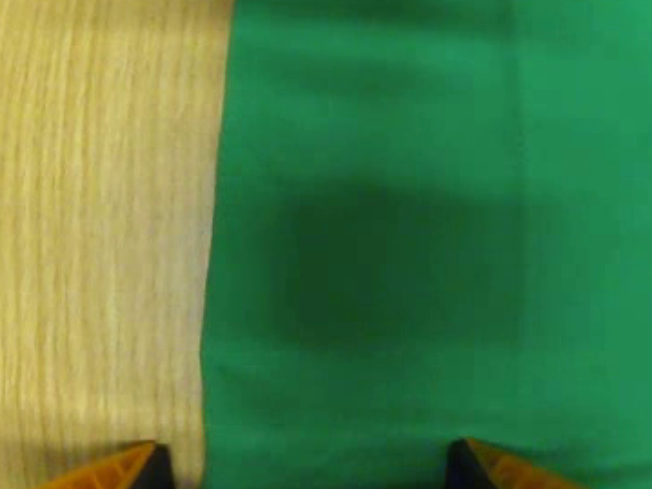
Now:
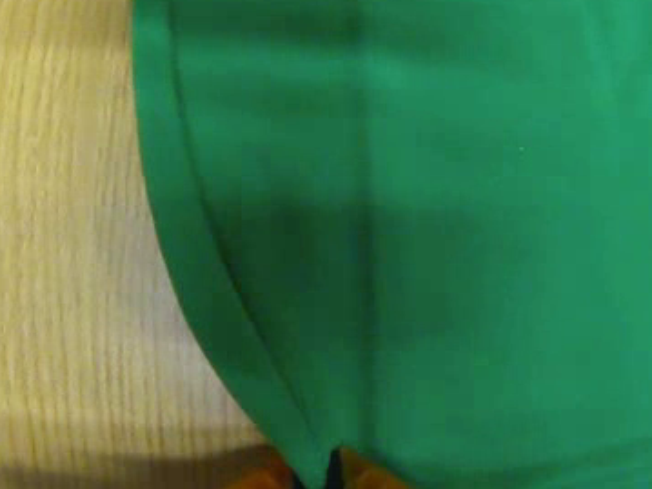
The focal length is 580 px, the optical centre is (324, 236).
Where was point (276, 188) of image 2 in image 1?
[439, 176]
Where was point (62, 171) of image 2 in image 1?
[208, 151]
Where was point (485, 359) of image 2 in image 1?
[632, 356]
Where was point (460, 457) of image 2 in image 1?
[599, 456]
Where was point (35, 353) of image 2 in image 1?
[171, 344]
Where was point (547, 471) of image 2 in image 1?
out of view
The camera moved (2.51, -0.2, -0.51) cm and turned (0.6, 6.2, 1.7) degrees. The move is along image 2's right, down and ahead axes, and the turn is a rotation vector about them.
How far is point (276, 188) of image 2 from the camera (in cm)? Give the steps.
Match in image 1: (439, 176)
Lens distortion: too large to triangulate
Depth by eye ~ 15.0 cm
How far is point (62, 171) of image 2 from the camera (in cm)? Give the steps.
Match in image 1: (208, 151)
Lens distortion: too large to triangulate
Depth by eye ~ 14.4 cm
